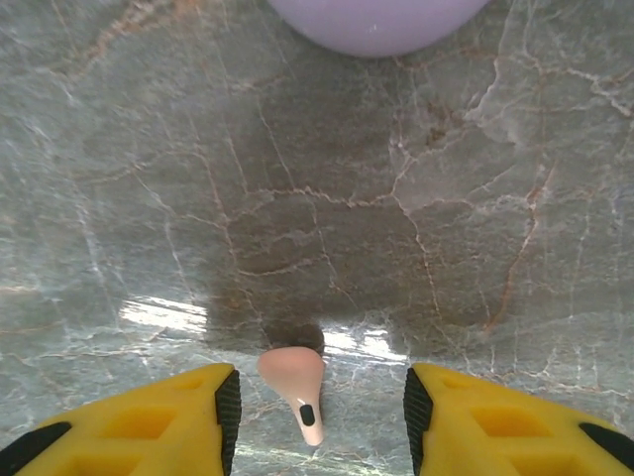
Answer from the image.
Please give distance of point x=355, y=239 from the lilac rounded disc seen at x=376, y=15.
roughly 4.8 centimetres
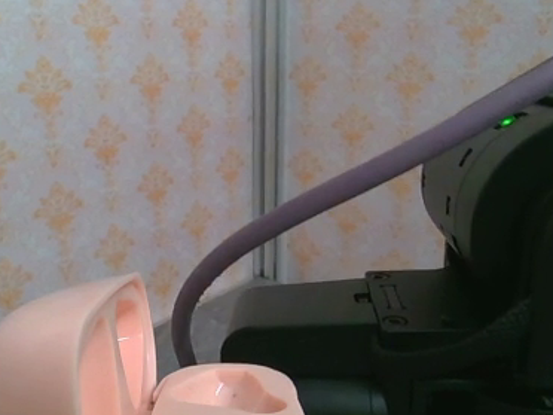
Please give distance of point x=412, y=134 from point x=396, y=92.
roughly 5.5 centimetres
